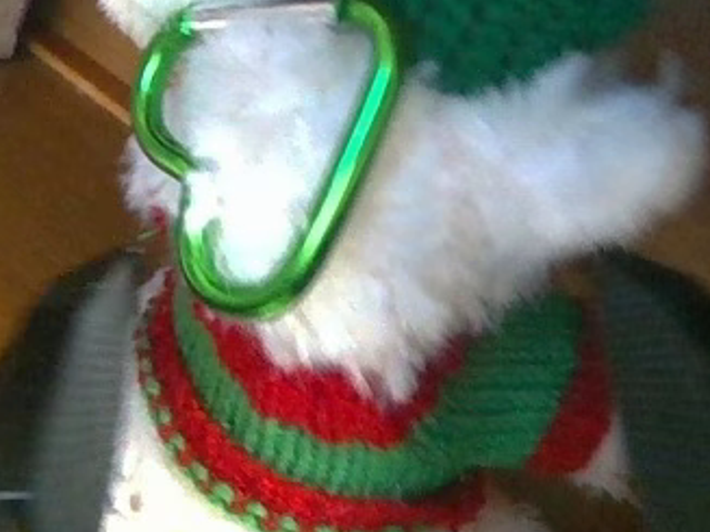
Depth check: is pixel <100, 494> in front of pixel <150, 3> from the camera's point of view?
Answer:
Yes
Tell me if the toy @ <370, 270> is beyond 0.3m from the camera.
Answer:
No
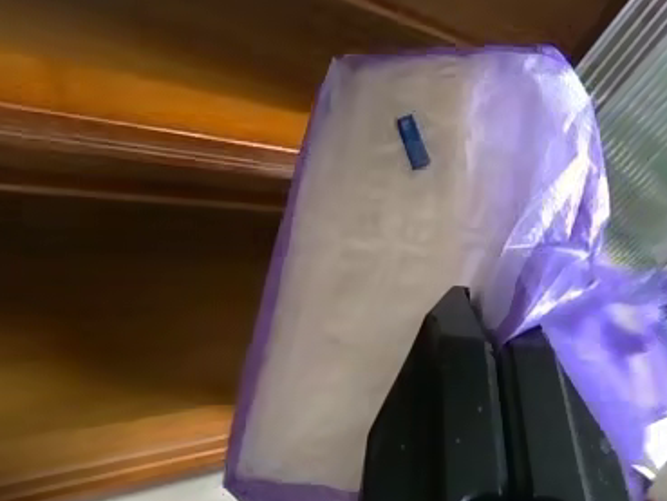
Depth check: is pixel <485, 371> in front of pixel <275, 344> from the camera's point of view?
Answer:
Yes
Tell me if pixel <557, 324> is beyond 0.2m from the camera.
Answer:
No
